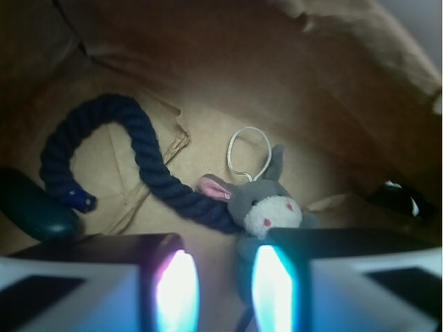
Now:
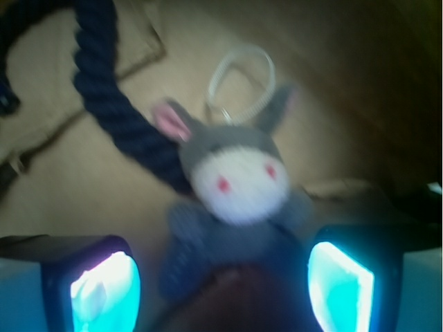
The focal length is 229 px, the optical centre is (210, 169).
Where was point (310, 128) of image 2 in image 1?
[298, 165]
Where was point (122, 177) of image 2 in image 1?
[184, 233]
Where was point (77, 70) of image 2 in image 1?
[140, 169]
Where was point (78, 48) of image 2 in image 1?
[137, 154]
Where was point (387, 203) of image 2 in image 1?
[362, 201]
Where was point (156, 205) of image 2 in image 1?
[212, 246]
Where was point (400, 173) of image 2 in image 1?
[364, 179]
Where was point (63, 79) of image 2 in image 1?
[124, 175]
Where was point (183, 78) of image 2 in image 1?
[207, 154]
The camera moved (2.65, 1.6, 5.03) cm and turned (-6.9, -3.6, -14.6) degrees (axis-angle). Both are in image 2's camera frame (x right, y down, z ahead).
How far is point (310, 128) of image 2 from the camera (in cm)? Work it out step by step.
Match in image 1: (298, 165)
Lens distortion: small
Corrected for the turn = (298, 165) rotated by (6.9, 3.6, 14.6) degrees = (317, 162)
Shift in y = 162 - 128 = 34 px
Pixels from centre = 162 - 169 = -7 px
Depth = (focal length * move down - pixels from centre * move ahead) / shift = (229 * 1.6 - (-7) * 5.03) / 34 = (366.4 - (-35.21)) / 34 = 401.61 / 34 = 11.8 cm
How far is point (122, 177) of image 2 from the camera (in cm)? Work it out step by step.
Match in image 1: (184, 233)
Lens distortion: small
Corrected for the turn = (184, 233) rotated by (6.9, 3.6, 14.6) degrees = (187, 198)
Shift in x = 187 - 122 = 65 px
Pixels from centre = 187 - 210 = -23 px
Depth = (focal length * move right - pixels from centre * move ahead) / shift = (229 * 2.65 - (-23) * 5.03) / 65 = (606.85 - (-115.69)) / 65 = 722.54 / 65 = 11.1 cm
